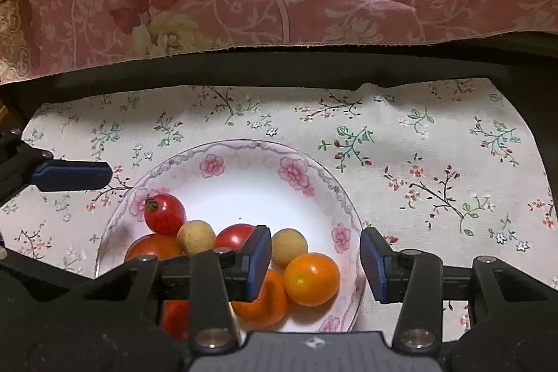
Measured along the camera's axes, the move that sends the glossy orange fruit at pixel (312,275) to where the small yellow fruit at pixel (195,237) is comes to 8 cm to the left, 1 cm up and 3 cm forward.
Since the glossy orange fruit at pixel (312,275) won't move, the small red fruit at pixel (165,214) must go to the right in the image to meet it.
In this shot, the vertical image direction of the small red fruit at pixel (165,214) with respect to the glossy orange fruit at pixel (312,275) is up.
